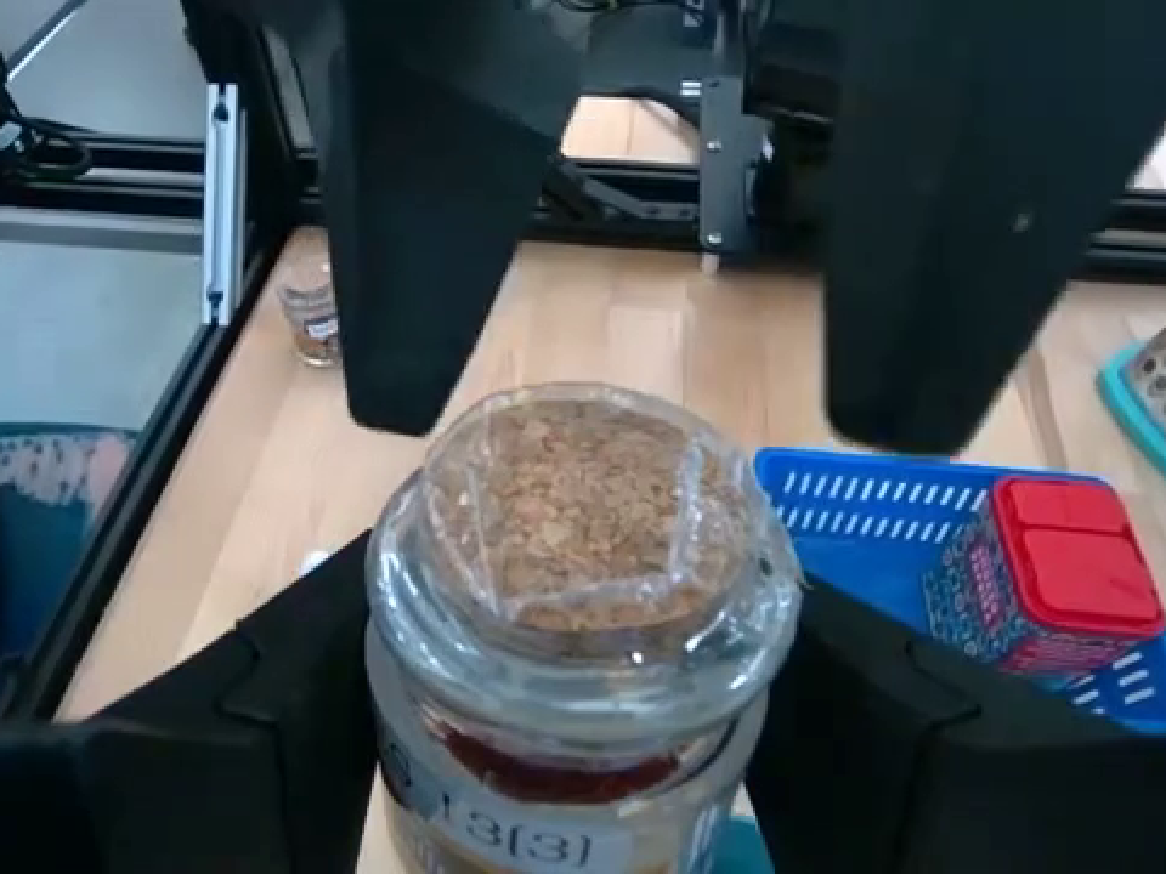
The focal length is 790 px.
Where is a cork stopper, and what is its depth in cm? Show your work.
Position in the image: (584, 481)
Edges: (427, 517), (745, 526)
Span in the image = sqrt((745 - 427)^2 + (526 - 517)^2) = 318 px
Actual span ≈ 2.8 cm
Distance from the camera = focal length * actual span / span in the image = 790 * 2.8 / 318 = 7.0 cm
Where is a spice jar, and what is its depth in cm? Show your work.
Position in the image: (584, 571)
Edges: (370, 628), (793, 628)
Span in the image = 793 - 370 = 423 px
Actual span ≈ 3.6 cm
Distance from the camera = focal length * actual span / span in the image = 790 * 3.6 / 423 = 6.7 cm
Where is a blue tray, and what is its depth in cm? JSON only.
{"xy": [868, 508], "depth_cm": 37.7}
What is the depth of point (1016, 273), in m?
0.050
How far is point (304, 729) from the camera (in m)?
0.065
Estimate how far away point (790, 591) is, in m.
0.067
